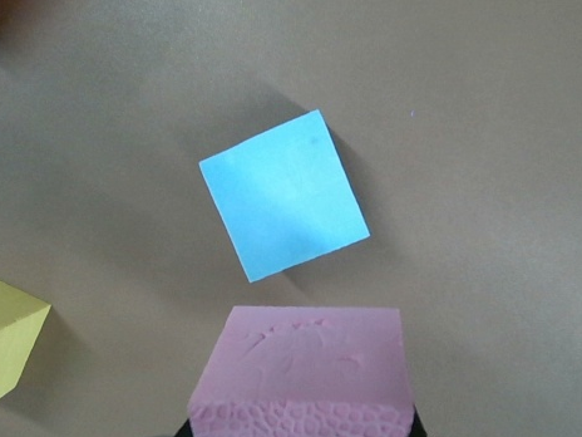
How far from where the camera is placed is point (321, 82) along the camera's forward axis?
270 millimetres

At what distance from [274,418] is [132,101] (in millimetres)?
213

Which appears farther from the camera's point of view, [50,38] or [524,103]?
[50,38]

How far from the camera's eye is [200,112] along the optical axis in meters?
0.278

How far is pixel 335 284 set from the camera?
0.927 ft

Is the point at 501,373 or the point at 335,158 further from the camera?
the point at 501,373

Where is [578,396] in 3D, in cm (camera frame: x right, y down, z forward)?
(17.6, 10.9, 27.5)

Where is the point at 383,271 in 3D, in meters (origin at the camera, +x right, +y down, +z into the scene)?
(0.054, 0.031, 0.279)

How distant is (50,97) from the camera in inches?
11.24

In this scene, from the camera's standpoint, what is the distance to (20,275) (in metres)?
0.300

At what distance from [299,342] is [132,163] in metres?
0.181

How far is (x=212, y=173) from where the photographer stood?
0.734 ft

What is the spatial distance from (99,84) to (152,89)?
0.096ft

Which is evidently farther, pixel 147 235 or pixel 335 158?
pixel 147 235

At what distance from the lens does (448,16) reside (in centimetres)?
25.8

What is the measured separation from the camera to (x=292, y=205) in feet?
0.729

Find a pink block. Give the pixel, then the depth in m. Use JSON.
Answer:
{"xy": [300, 422], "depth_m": 0.122}

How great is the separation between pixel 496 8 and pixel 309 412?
9.25 inches
